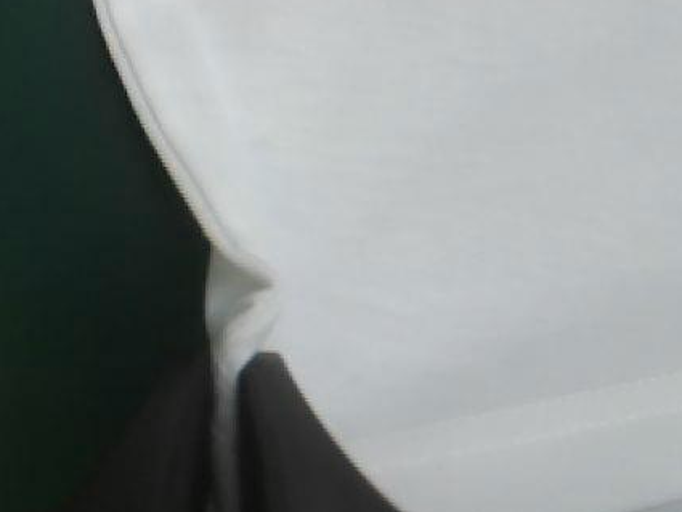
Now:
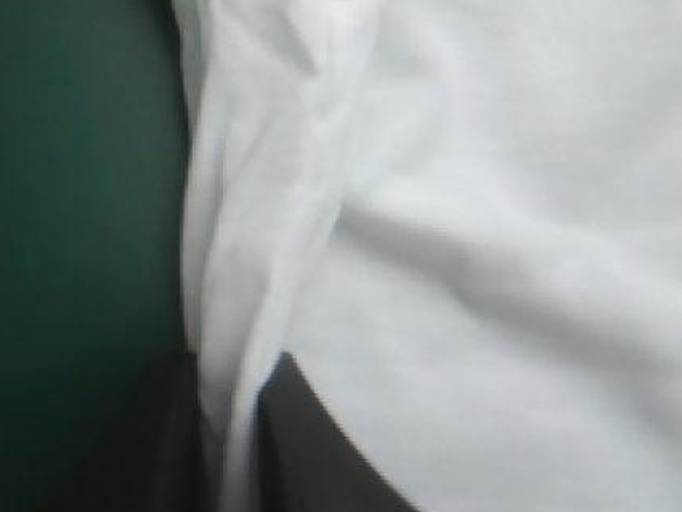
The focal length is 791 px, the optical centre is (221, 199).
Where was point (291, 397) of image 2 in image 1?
on the gripper
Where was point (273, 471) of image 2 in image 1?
on the gripper
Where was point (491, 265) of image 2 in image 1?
out of view
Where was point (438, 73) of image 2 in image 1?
out of view
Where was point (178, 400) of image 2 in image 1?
on the gripper
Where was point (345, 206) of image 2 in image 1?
out of view
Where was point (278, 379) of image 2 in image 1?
on the gripper
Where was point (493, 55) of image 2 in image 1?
out of view
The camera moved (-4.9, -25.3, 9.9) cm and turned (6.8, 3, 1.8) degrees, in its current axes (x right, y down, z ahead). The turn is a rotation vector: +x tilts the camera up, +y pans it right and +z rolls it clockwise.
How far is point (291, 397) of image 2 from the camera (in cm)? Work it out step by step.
In image 1: it moves with the camera, so can't triangulate
Estimated depth ≈ 10.0 cm
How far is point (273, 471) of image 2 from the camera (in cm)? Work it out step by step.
In image 1: it moves with the camera, so can't triangulate
Estimated depth ≈ 8.7 cm
